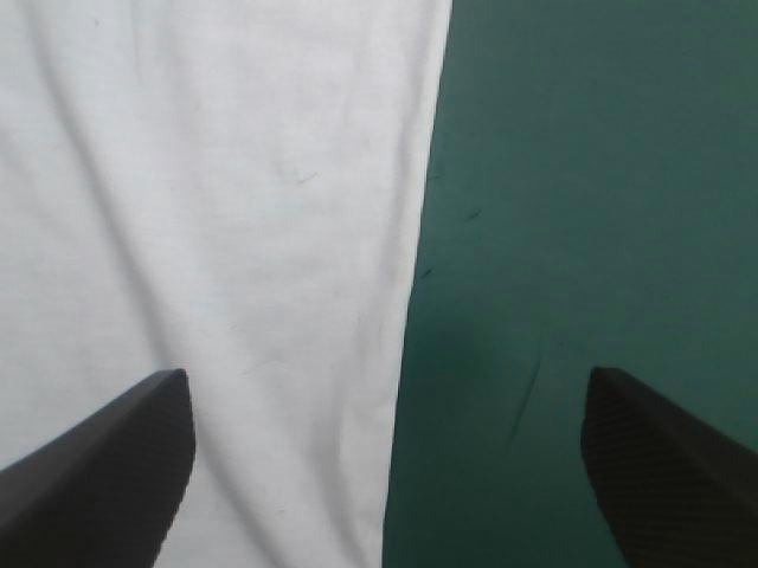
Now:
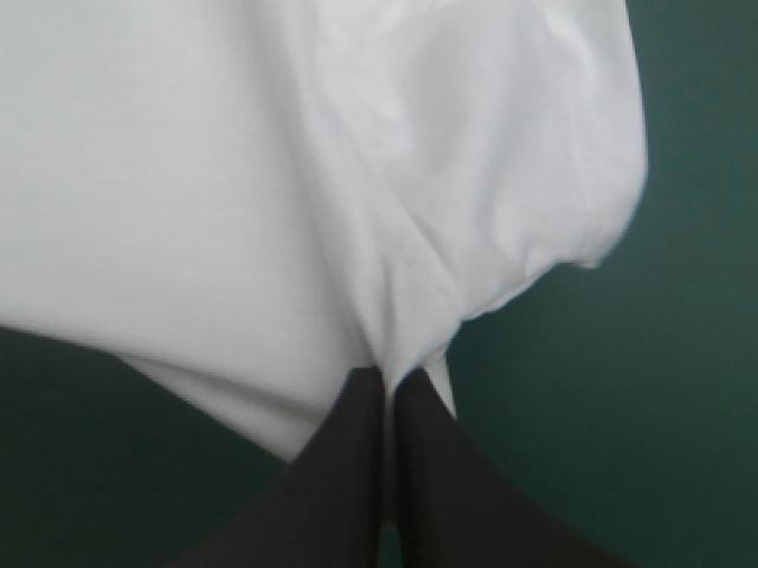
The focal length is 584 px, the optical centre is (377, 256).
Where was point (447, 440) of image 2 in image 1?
on the gripper
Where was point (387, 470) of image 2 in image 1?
on the gripper
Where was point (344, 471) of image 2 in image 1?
on the gripper
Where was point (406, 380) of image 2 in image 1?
on the gripper
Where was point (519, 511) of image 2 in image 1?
on the gripper
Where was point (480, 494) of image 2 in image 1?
on the gripper
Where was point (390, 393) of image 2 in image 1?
on the gripper
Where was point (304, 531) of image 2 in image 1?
on the gripper
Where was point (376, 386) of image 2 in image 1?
on the gripper
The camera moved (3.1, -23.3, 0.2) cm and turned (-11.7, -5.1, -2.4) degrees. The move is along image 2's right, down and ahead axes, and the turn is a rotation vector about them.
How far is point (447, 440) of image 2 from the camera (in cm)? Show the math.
In image 1: it moves with the camera, so can't triangulate
Depth ≈ 8.9 cm
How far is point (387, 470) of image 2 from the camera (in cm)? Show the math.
In image 1: it moves with the camera, so can't triangulate
Depth ≈ 11.2 cm
